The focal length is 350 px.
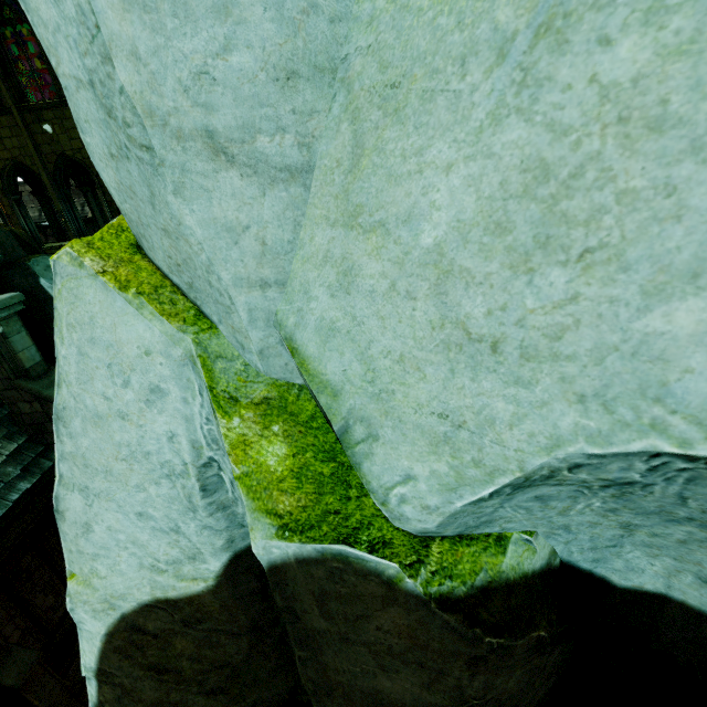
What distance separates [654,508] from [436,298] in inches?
32.6

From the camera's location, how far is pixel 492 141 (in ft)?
2.56

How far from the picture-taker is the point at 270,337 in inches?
52.3

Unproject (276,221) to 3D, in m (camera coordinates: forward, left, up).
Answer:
(1.15, 0.25, 0.43)

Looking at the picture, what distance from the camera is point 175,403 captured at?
4.64ft

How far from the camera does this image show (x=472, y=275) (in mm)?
857

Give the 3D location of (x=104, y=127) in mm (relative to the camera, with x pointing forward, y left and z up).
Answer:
(1062, 748, 678)

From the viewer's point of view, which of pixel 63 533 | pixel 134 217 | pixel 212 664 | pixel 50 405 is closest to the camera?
pixel 134 217

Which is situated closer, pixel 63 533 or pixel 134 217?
pixel 134 217

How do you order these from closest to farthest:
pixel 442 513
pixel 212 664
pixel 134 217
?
1. pixel 442 513
2. pixel 134 217
3. pixel 212 664

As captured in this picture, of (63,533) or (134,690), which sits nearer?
(63,533)

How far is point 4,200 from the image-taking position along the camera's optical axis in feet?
67.3

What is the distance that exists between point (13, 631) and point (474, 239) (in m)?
12.8

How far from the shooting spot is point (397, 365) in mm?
1021

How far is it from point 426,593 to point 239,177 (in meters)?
1.40

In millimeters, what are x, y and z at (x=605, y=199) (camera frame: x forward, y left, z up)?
(679, -485, 296)

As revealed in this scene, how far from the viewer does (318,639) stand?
4.22 ft

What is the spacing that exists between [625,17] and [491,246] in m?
0.43

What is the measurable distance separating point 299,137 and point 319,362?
69cm

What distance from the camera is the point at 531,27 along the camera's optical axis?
27.8 inches

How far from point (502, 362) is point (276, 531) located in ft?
2.96

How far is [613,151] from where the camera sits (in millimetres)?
660

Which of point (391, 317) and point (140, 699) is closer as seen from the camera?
point (391, 317)
